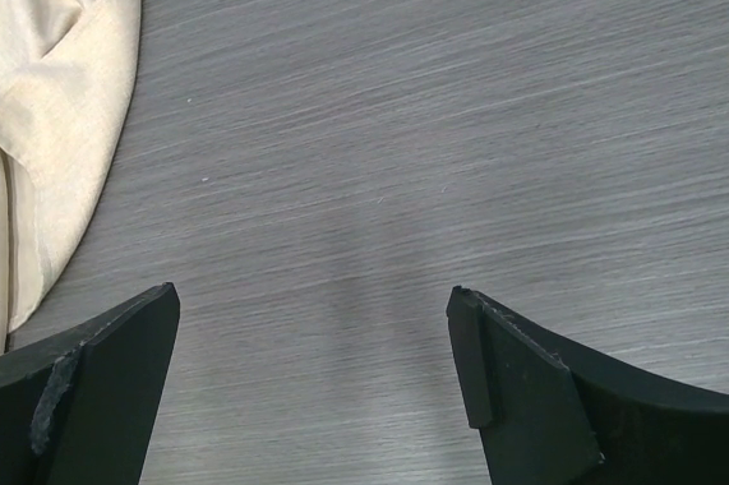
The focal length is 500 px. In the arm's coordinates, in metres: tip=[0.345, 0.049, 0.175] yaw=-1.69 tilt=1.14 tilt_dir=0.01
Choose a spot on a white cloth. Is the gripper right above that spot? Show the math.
White cloth: pixel (27, 18)
Spot straight below the gripper: (392, 333)
Offset right in the image ≈ -0.273 m
Offset up in the image ≈ 0.245 m
Image right, in the arm's axes = (cos(yaw), sin(yaw)) = (cos(-1.69), sin(-1.69)) = (-0.119, -0.993)
Image up, in the arm's axes = (-sin(yaw), cos(yaw)) = (0.993, -0.119)
Move = offset right × image right + offset up × image up = -0.273 × (-0.119, -0.993) + 0.245 × (0.993, -0.119) = (0.276, 0.242) m
New position = tip + move = (0.345, 0.049) + (0.276, 0.242) = (0.621, 0.291) m
Distance to move = √(0.276² + 0.242²) = 0.367 m
Lined up (within 0.02 m)? 0.367 ≥ 0.02, so no
